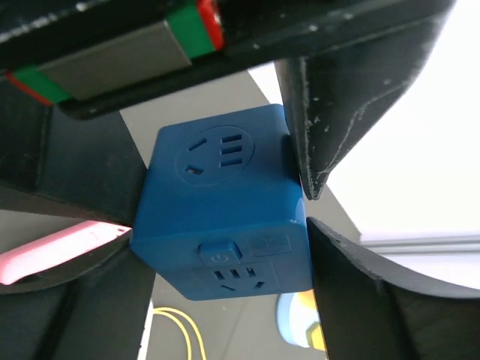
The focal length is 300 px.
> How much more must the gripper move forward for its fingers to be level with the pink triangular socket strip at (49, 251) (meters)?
roughly 0.029m
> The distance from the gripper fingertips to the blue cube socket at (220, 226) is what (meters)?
roughly 0.061m
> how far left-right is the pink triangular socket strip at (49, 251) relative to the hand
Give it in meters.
0.152m left
